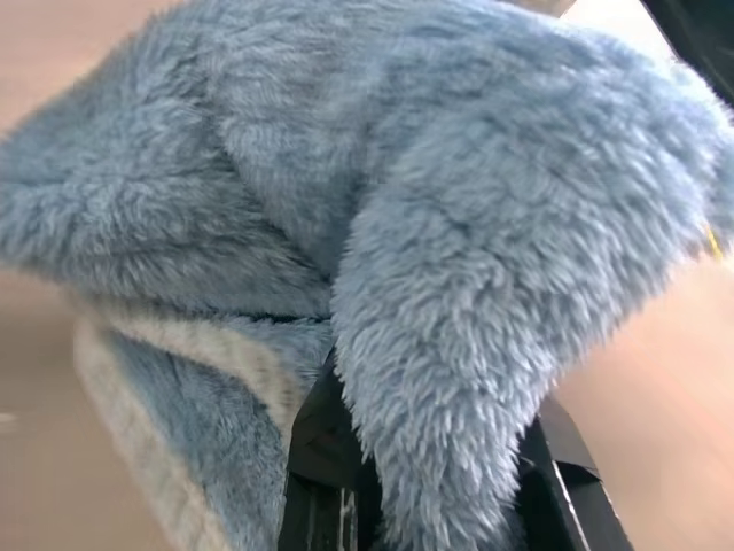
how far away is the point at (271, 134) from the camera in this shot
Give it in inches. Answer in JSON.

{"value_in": 2.8}

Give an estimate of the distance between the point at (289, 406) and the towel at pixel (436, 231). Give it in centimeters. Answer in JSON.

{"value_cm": 4.9}

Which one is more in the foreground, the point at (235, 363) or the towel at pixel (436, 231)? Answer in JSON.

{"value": "towel at pixel (436, 231)"}

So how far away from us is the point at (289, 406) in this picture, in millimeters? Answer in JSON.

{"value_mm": 88}

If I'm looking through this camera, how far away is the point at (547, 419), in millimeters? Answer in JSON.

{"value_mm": 62}

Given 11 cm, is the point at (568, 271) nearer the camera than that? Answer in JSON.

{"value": true}

